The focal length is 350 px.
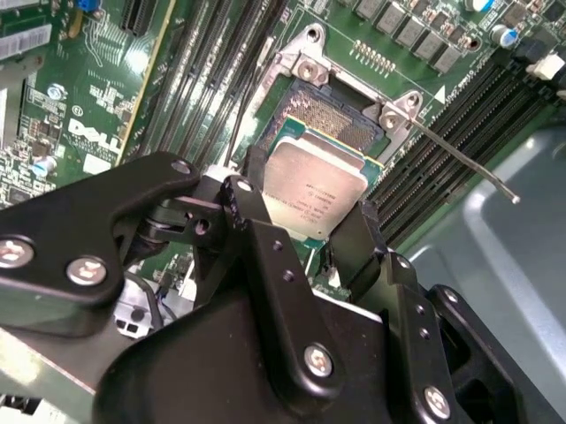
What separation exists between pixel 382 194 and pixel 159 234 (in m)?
0.133

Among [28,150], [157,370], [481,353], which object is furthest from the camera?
[28,150]

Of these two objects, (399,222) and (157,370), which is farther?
(399,222)

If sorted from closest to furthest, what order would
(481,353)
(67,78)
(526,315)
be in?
(481,353) < (526,315) < (67,78)

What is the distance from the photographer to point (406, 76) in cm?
15.8

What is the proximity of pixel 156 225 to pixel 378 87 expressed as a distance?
11.9cm

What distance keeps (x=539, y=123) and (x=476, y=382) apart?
0.138 meters

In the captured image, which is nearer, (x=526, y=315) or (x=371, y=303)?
(x=371, y=303)

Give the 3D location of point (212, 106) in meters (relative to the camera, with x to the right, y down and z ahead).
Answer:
(-0.033, -0.050, 0.167)

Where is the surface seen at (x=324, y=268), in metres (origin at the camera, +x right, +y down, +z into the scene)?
(0.026, 0.036, 0.213)

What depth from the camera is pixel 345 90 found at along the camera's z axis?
0.162 m

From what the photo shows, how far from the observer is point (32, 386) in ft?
0.189

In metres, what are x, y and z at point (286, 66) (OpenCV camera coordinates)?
(0.002, -0.064, 0.156)

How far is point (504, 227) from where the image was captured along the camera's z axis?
171 millimetres

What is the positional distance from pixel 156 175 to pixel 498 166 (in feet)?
0.574

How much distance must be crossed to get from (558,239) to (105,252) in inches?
6.70

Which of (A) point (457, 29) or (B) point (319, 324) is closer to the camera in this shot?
(B) point (319, 324)

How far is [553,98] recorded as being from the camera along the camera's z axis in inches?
5.90

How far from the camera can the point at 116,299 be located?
0.063m

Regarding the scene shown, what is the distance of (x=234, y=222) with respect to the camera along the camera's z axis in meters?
0.098

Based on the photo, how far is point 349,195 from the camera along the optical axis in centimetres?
14.7

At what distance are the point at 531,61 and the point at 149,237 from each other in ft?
0.509

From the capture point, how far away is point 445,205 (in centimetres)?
19.9
